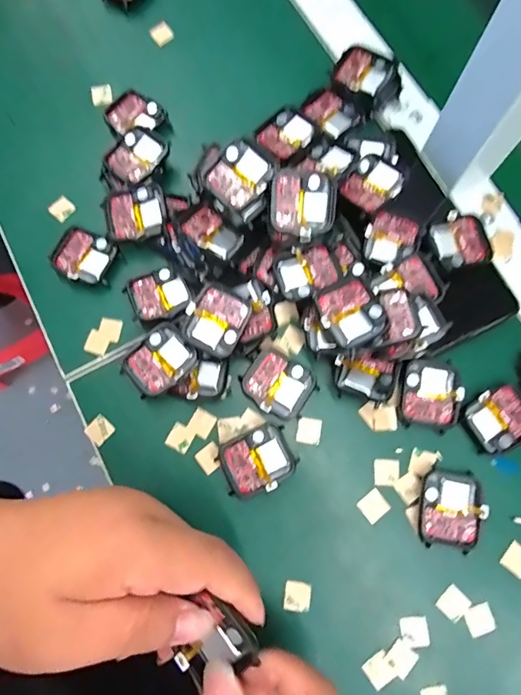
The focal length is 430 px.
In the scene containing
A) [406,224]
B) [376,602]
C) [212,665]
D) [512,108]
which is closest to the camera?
[212,665]

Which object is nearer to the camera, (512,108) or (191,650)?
(191,650)

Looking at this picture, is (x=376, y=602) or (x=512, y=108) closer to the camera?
(x=512, y=108)

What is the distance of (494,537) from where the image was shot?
0.887 ft

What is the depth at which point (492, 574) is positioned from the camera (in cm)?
26.6

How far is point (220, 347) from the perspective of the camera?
0.917 ft

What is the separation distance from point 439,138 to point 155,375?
25.1 centimetres

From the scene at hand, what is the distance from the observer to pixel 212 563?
195 millimetres

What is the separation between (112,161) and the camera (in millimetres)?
316

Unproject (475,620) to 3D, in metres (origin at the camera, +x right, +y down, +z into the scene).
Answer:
(0.128, 0.163, 0.260)

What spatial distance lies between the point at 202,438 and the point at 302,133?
228mm

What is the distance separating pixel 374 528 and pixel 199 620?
0.12 metres

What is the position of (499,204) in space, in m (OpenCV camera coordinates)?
(0.177, -0.105, 0.317)

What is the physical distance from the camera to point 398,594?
0.866 feet

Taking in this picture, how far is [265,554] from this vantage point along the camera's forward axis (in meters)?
0.27

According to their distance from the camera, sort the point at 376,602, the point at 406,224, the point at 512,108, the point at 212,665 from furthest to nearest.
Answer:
the point at 406,224 > the point at 376,602 > the point at 512,108 > the point at 212,665

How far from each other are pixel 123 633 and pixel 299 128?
0.32m

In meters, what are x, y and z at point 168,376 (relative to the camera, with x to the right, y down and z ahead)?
(-0.060, 0.019, 0.281)

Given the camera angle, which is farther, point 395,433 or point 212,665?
point 395,433

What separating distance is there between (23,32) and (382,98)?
12.95 inches

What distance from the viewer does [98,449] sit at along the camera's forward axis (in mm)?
288

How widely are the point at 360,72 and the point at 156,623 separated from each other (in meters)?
0.37

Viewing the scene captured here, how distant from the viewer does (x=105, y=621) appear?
0.595 ft
